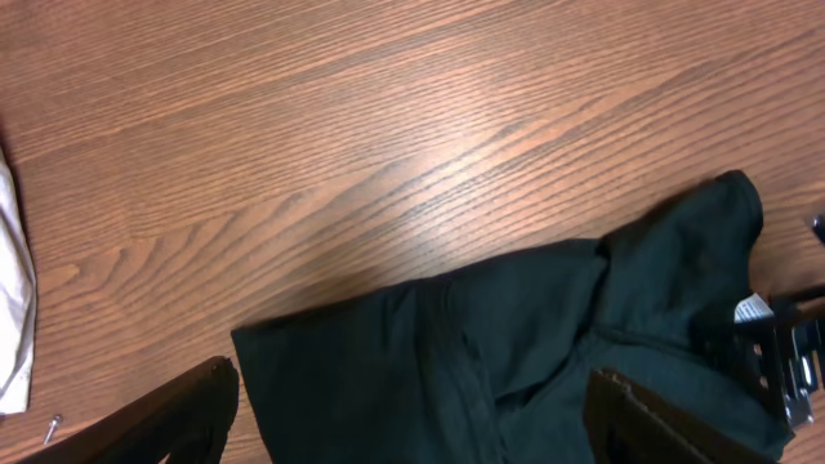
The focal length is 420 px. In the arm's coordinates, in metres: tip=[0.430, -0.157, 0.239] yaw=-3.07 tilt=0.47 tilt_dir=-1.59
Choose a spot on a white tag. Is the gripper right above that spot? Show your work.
White tag: pixel (752, 308)
Spot straight below the gripper: (398, 276)
Offset right in the picture ≈ 0.243 m
Offset up in the picture ≈ -0.014 m
Picture right, in the arm's axes = (cos(yaw), sin(yaw)) = (cos(-3.07), sin(-3.07)) = (-0.997, -0.072)
Picture up, in the arm's axes = (-sin(yaw), cos(yaw)) = (0.072, -0.997)
Move = offset right × picture right + offset up × picture up = 0.243 × (-0.997, -0.072) + (-0.014) × (0.072, -0.997) = (-0.243, -0.004) m
Target = tip + move = (0.430, -0.157) + (-0.243, -0.004) = (0.187, -0.161) m
Distance to move = √((-0.243)² + (-0.004)²) = 0.243 m
Lined up (within 0.02 m)? 0.243 ≥ 0.02, so no
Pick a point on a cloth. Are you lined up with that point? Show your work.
Cloth: pixel (428, 373)
Spot straight below the gripper: (398, 276)
Offset right in the picture ≈ 0.024 m
Offset up in the picture ≈ -0.073 m
Picture right, in the arm's axes = (cos(yaw), sin(yaw)) = (cos(-3.07), sin(-3.07)) = (-0.997, -0.072)
Picture up, in the arm's axes = (-sin(yaw), cos(yaw)) = (0.072, -0.997)
Move = offset right × picture right + offset up × picture up = 0.024 × (-0.997, -0.072) + (-0.073) × (0.072, -0.997) = (-0.029, 0.071) m
Target = tip + move = (0.430, -0.157) + (-0.029, 0.071) = (0.401, -0.086) m
Distance to move = √((-0.029)² + 0.071²) = 0.077 m
Lined up (within 0.02 m)? 0.077 ≥ 0.02, so no
